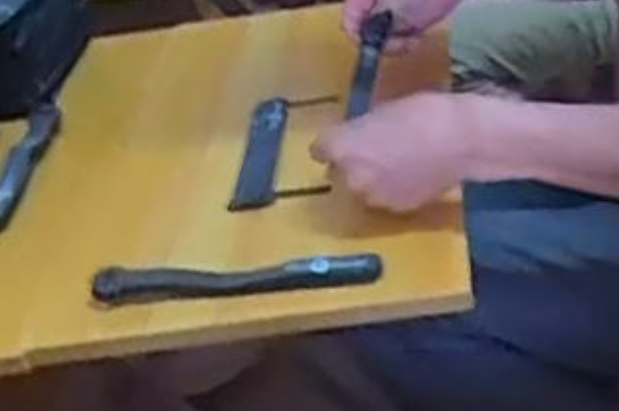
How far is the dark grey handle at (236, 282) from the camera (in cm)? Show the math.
Opposite edges: (91, 286), (383, 269)
Physical span: about 19.7 cm
Apparent span = sqrt((383 - 91)^2 + (286 - 269)^2) = 292 px
Focal length: about 1120 px
Depth = focal length * physical span / apparent span = 1120 * 19.7 / 292 = 75.6 cm
